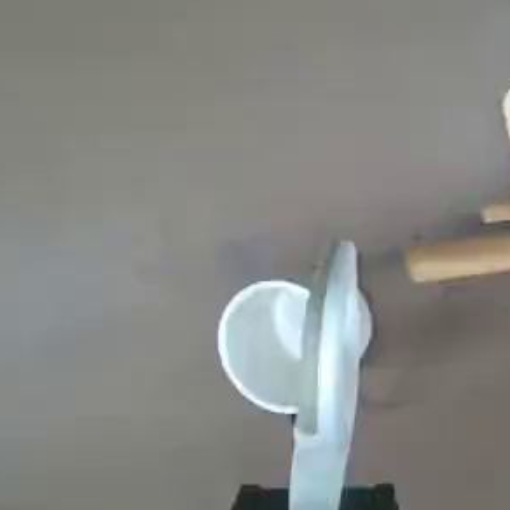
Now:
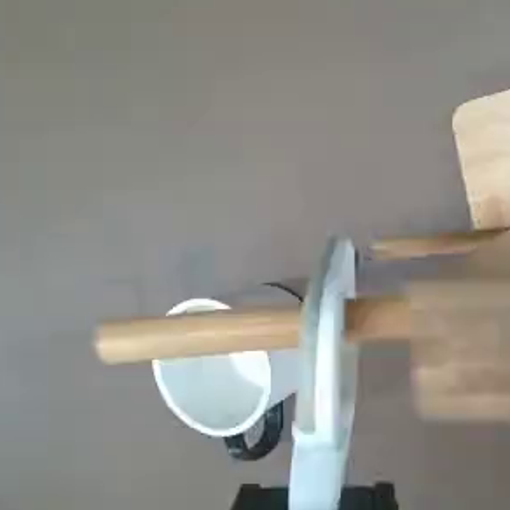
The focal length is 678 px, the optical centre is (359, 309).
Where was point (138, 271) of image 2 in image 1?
[177, 262]
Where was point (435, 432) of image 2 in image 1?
[486, 399]
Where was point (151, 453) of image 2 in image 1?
[192, 442]
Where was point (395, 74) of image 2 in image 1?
[442, 63]
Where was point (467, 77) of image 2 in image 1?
out of view
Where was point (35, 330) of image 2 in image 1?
[64, 328]
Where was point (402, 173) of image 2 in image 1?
[450, 156]
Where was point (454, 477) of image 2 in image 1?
[505, 440]
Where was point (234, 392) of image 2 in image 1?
[290, 373]
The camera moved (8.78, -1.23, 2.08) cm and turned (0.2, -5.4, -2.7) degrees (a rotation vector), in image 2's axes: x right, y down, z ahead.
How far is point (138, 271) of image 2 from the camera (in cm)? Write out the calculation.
Match in image 1: (177, 262)
Lens distortion: small
Corrected for the turn = (177, 262) rotated by (-0.2, 5.4, 2.7) degrees = (246, 258)
Disparity in x = 246 - 138 = 108 px
Pixels from centre = 246 - 359 = -113 px
Depth = (focal length · move right - pixels from centre · move ahead) / disparity = (678 · 8.78 - (-113) · 2.08) / 108 = (5952.84 - (-235.04)) / 108 = 6187.88 / 108 = 57.3 cm
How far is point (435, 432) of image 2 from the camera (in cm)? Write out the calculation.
Match in image 1: (486, 399)
Lens distortion: small
Corrected for the turn = (486, 399) rotated by (-0.2, 5.4, 2.7) degrees = (549, 411)
Disparity in x = 549 - 435 = 114 px
Pixels from centre = 549 - 359 = 190 px
Depth = (focal length · move right - pixels from centre · move ahead) / disparity = (678 · 8.78 - 190 · 2.08) / 114 = (5952.84 - 395.2) / 114 = 5557.64 / 114 = 48.8 cm
